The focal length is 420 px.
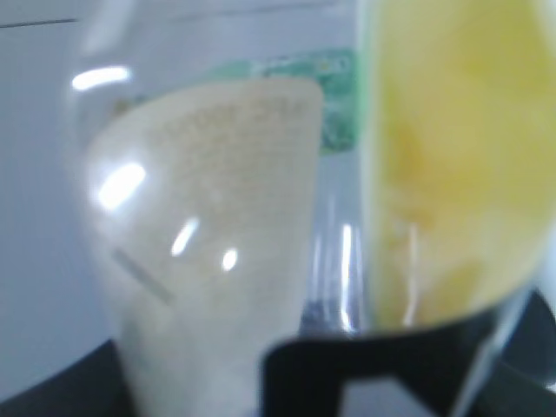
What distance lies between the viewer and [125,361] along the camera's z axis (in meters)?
0.078

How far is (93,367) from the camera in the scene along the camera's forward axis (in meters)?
0.075
